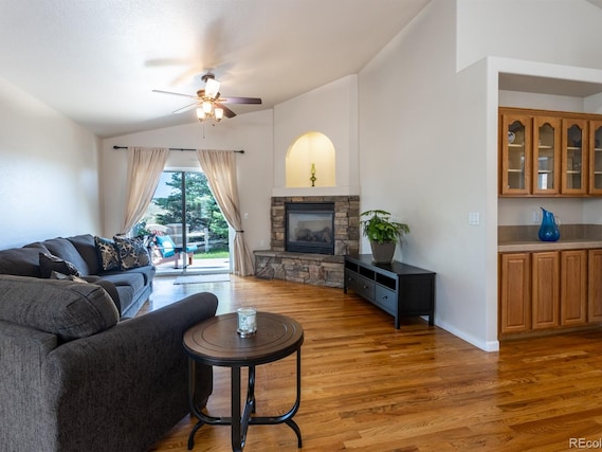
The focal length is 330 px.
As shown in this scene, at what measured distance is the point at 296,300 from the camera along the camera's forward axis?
15.3 feet

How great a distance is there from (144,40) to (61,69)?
3.06 ft

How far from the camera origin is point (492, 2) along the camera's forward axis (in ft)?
10.7

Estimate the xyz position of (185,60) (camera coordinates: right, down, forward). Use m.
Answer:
(-1.22, -1.74, 3.45)

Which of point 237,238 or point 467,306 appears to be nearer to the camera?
point 467,306

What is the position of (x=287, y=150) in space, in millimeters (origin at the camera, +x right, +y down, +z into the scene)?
(-265, -1433, 6241)

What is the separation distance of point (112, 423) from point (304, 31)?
12.5ft

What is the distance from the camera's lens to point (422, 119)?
12.5 feet

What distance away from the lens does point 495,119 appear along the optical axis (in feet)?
9.59

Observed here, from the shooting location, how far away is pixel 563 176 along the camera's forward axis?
10.9ft

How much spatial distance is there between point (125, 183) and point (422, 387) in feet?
19.4

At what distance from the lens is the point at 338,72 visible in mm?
5199

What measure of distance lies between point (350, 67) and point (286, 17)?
2159mm

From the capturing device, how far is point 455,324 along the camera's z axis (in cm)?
337

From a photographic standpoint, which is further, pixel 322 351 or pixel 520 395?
pixel 322 351

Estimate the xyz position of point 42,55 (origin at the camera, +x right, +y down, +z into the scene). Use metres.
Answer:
(-2.20, -1.45, 2.78)

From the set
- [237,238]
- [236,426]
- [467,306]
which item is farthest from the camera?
[237,238]

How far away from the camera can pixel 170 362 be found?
178cm

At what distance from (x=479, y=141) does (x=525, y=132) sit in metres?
0.59

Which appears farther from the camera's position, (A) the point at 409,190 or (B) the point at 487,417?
(A) the point at 409,190

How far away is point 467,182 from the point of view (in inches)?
124

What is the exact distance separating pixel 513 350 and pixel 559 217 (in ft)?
5.69

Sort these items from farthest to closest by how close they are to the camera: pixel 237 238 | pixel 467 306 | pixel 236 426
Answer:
pixel 237 238, pixel 467 306, pixel 236 426
